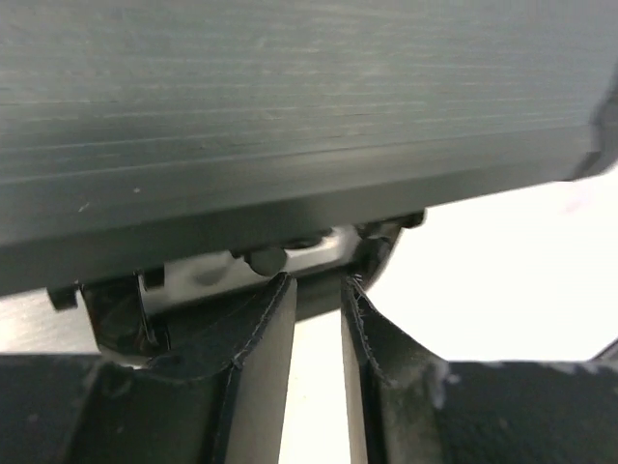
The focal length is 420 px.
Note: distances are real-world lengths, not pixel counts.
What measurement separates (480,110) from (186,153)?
9.0 centimetres

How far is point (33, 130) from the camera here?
74mm

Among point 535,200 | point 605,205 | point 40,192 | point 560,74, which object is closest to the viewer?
point 40,192

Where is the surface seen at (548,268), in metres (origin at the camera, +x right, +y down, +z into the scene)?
(0.193, 0.029, 0.324)

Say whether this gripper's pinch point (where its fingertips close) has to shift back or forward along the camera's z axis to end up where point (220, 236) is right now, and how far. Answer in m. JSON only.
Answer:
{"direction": "back", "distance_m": 0.053}

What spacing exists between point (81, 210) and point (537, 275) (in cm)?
32.8

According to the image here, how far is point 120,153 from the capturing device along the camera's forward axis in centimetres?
8.1

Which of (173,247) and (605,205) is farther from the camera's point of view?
(605,205)

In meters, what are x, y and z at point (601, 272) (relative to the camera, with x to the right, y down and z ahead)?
(0.266, 0.036, 0.363)

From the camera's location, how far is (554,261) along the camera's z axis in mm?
327

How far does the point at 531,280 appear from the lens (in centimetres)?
31.4

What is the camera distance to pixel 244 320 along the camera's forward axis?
99mm

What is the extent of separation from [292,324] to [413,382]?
11.7cm

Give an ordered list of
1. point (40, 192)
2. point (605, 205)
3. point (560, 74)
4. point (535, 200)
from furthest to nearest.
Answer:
point (605, 205)
point (535, 200)
point (560, 74)
point (40, 192)

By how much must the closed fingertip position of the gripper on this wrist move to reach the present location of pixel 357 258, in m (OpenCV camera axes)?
(0.022, -0.005, 0.064)

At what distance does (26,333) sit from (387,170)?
0.497 feet

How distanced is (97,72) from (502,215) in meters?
0.277

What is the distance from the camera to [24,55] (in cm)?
7.2

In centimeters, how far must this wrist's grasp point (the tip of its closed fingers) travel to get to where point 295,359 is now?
8.8

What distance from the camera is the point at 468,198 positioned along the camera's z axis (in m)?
0.136

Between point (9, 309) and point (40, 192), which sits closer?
point (40, 192)

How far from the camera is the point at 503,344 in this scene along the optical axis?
1.004 ft

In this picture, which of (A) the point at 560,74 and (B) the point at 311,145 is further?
(A) the point at 560,74

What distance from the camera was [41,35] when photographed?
7.3 cm

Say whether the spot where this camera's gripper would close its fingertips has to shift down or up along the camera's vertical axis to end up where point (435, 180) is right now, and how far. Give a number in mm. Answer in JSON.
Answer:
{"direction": "up", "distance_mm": 34}

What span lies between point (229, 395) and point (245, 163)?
0.161ft

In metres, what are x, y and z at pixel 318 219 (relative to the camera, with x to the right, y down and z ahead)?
(0.003, -0.003, 0.109)
